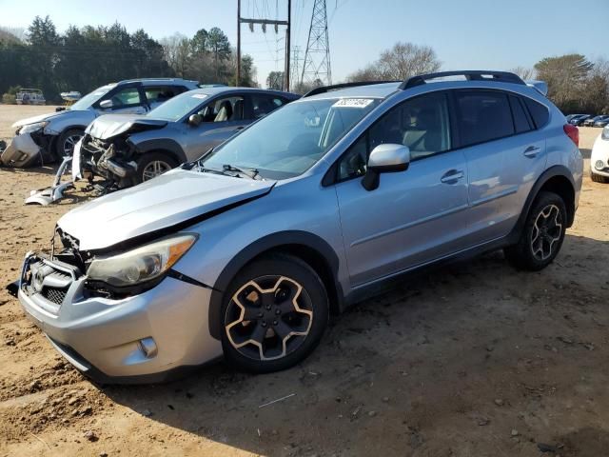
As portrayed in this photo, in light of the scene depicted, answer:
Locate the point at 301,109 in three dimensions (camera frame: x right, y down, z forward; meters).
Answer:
(-0.03, -0.98, 4.11)

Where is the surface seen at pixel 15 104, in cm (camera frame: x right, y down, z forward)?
(-3397, -1461, 5856)

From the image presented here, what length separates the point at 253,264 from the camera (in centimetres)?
285

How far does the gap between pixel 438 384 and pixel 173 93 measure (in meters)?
10.5

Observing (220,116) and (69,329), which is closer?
(69,329)

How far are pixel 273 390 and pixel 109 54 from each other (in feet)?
284

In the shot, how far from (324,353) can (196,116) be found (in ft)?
18.2

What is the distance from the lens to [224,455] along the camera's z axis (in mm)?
2412

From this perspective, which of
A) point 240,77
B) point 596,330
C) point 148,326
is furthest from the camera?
point 240,77

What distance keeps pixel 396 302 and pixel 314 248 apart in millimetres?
1339

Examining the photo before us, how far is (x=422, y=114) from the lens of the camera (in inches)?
148

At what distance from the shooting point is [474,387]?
2.89m

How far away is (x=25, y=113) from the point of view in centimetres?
3394

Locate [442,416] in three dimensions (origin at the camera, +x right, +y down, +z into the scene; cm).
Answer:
(73, 100, 264)

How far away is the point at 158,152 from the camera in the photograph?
25.3ft

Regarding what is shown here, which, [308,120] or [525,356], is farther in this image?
[308,120]

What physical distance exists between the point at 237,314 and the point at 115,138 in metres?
5.72

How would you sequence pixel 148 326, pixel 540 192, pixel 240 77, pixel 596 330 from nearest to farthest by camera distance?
pixel 148 326 → pixel 596 330 → pixel 540 192 → pixel 240 77

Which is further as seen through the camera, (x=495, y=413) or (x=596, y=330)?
(x=596, y=330)

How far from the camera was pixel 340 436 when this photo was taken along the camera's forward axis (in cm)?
250

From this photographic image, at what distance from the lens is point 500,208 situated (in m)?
4.12

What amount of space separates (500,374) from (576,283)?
6.30 ft

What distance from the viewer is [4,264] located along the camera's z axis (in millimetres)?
5035
